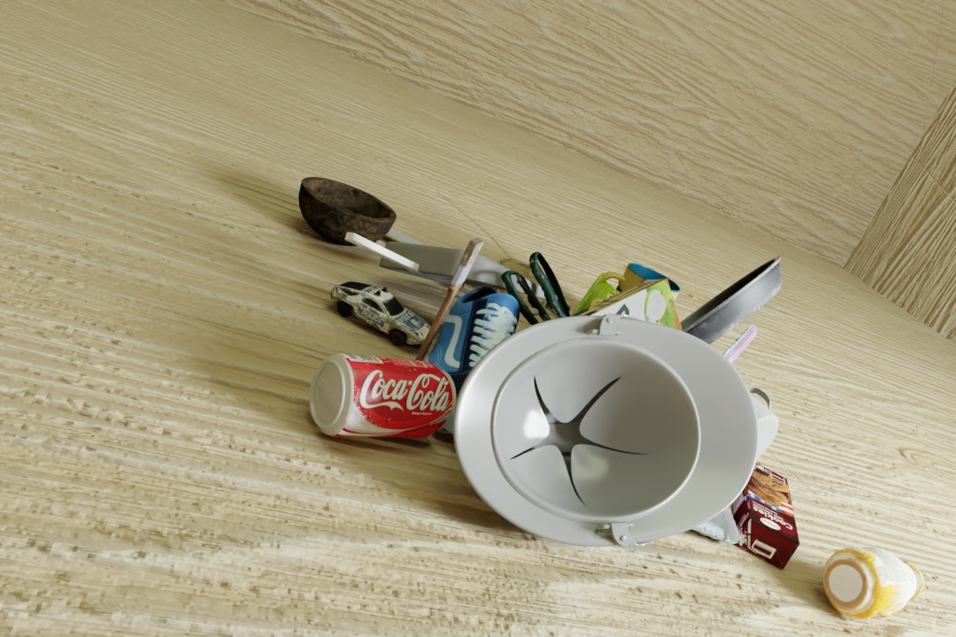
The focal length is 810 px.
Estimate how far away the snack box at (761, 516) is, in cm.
82.5
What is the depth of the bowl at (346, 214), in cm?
101.8
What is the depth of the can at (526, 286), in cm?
112.1
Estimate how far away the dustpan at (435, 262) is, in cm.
92.1
